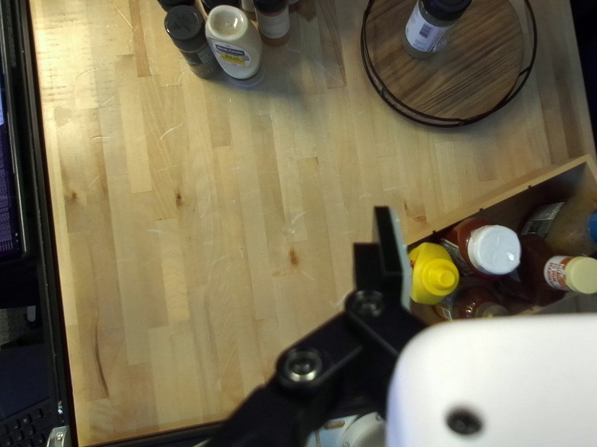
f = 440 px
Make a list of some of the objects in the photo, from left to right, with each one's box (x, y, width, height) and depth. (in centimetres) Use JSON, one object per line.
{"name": "round wooden tray", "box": [362, 0, 175, 127], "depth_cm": 60.9}
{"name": "yellow mustard bottle", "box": [408, 243, 51, 62], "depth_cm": 45.8}
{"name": "white capped sauce bottle", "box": [440, 217, 81, 64], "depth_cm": 45.6}

